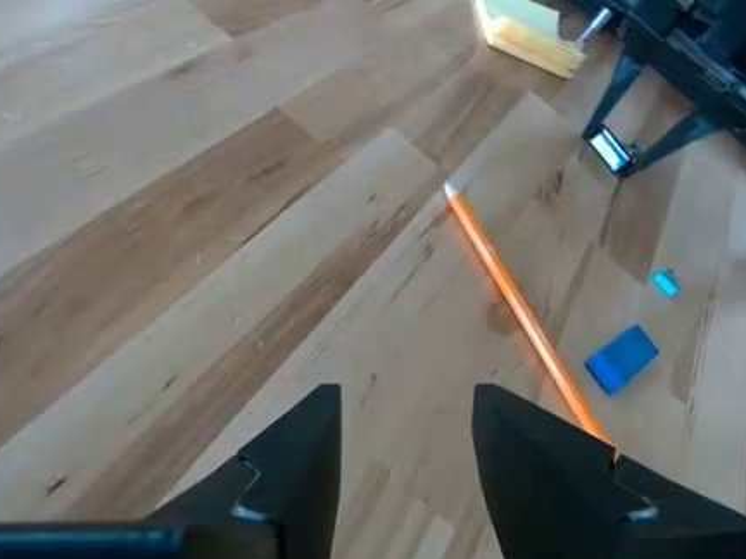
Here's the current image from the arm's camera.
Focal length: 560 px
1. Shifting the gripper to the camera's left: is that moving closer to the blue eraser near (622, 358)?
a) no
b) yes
a
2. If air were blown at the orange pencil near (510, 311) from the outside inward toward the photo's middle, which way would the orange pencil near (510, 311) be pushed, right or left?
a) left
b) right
a
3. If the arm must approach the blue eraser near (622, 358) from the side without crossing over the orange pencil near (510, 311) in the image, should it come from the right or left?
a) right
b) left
a
